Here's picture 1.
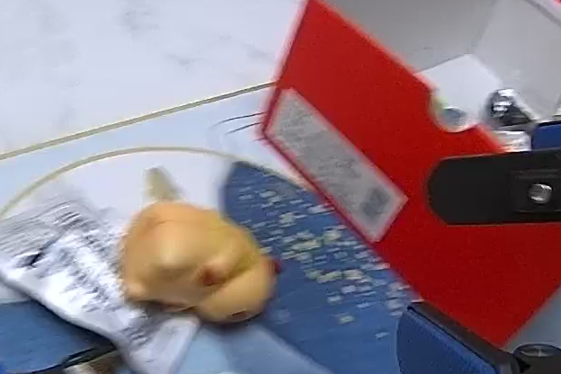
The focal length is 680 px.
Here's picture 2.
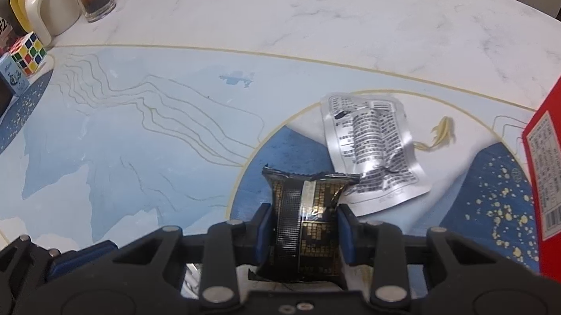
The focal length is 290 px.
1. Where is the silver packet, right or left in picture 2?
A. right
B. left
A. right
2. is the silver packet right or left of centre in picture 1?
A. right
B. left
B. left
